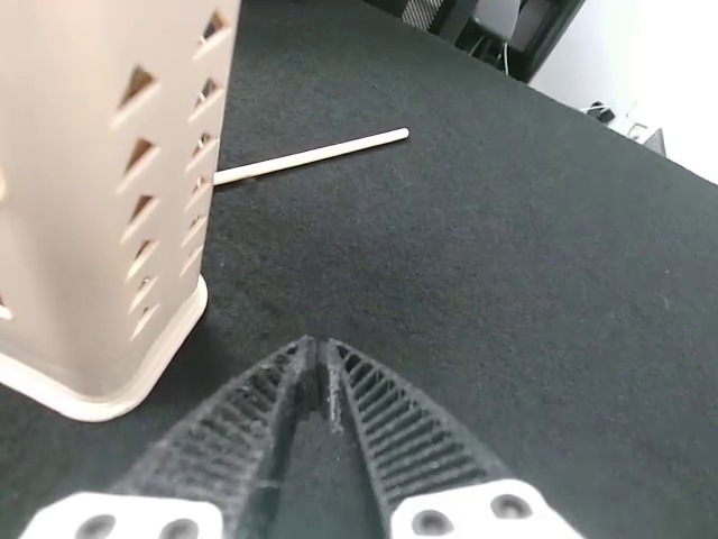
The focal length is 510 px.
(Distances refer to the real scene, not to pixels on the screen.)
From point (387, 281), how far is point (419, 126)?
12.7cm

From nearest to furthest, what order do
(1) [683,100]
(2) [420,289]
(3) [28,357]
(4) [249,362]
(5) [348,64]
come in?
1. (3) [28,357]
2. (4) [249,362]
3. (2) [420,289]
4. (5) [348,64]
5. (1) [683,100]

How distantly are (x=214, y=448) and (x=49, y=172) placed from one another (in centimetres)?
5.5

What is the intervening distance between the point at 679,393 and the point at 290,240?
0.661 feet

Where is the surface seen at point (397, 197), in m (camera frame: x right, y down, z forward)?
(0.024, -0.035, 0.274)

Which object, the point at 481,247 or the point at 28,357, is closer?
the point at 28,357

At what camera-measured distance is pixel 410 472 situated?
87 mm

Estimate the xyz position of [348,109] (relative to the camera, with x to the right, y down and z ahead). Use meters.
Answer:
(-0.003, -0.092, 0.309)

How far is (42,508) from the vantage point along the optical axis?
0.498 feet

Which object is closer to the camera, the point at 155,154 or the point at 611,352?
the point at 155,154

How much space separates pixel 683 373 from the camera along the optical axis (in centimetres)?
25.6

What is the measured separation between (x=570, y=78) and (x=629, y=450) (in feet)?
4.748

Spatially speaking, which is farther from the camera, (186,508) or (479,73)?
(479,73)

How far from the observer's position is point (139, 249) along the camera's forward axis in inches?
4.95

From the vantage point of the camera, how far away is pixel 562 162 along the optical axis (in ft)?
1.129

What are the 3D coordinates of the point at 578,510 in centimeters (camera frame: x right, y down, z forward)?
(8.7, 9.6, 19.8)

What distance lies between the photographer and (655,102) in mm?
1098

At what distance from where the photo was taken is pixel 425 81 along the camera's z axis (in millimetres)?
356

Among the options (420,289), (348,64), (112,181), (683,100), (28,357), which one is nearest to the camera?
(112,181)

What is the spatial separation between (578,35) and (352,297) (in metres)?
1.502

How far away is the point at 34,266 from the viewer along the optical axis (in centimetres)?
10.5

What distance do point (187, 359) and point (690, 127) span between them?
1.077 m

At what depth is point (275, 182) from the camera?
255 millimetres
